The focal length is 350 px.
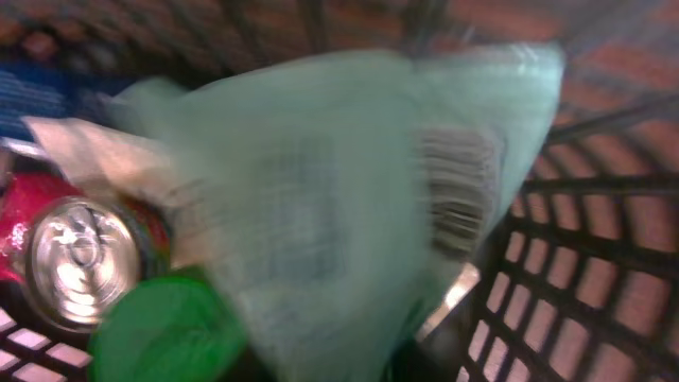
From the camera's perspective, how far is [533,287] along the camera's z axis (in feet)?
0.64

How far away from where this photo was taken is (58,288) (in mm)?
196

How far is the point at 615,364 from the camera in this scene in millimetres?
133

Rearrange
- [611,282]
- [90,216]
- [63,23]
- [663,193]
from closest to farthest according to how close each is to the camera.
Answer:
[663,193], [611,282], [90,216], [63,23]

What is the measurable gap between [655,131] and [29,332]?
38.3 centimetres

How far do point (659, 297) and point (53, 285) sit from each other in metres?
0.29

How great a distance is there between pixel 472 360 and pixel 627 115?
186mm

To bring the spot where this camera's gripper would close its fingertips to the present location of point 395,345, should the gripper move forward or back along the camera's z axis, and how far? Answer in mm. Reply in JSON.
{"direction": "back", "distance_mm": 25}

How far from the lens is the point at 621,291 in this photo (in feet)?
0.46

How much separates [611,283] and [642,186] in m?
0.05

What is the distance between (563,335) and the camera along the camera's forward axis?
0.16 m

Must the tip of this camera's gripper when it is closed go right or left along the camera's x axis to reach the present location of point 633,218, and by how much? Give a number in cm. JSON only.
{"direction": "right", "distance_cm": 11.8}

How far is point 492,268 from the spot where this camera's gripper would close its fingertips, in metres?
0.18

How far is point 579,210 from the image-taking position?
16.3 cm

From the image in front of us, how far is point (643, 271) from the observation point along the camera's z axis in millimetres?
133

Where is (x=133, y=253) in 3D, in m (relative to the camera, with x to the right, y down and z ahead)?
(-0.110, 0.034, 0.186)

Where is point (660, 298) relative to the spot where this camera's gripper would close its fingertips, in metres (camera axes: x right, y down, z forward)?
(0.118, 0.005, 0.030)

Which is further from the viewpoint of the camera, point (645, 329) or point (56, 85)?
point (56, 85)

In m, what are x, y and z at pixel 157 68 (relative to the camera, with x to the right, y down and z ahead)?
(-0.129, -0.087, 0.246)

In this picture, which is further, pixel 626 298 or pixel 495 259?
pixel 495 259

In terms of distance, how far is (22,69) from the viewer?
0.21m

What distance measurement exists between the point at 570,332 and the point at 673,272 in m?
0.06

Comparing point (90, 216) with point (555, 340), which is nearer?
point (555, 340)

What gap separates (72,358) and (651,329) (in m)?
0.34

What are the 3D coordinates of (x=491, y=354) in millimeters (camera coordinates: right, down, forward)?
(96, 102, 211)

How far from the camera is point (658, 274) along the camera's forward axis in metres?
0.13

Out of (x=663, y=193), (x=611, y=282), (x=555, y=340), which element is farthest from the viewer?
(x=555, y=340)
